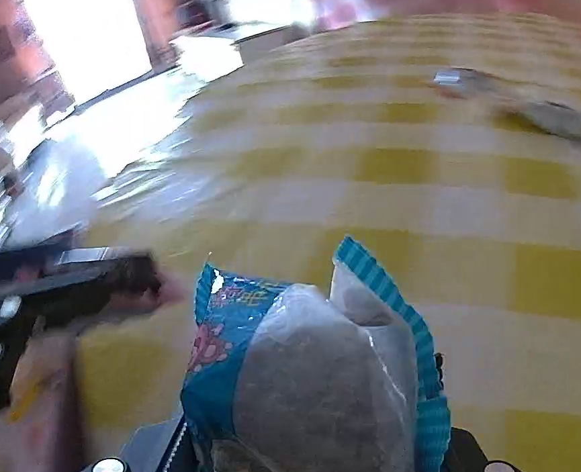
1. Estimate the distance between the camera and the spot at 127,234. Measure in centimeters.
32.3
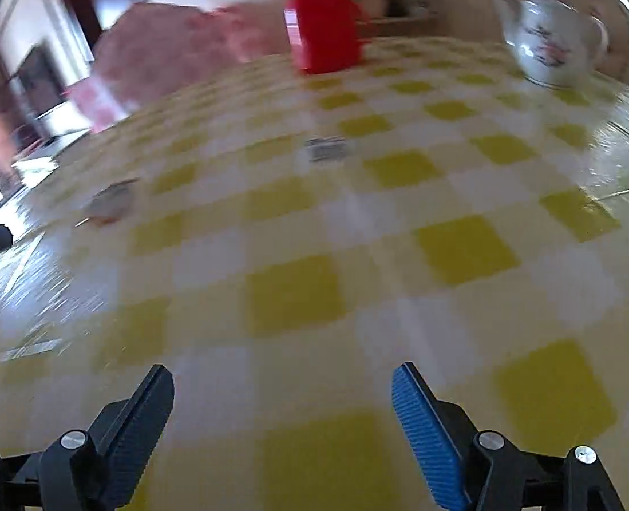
2. Estimate the distance between the camera and the spot at 214,67. Measure in centimeters.
113.3
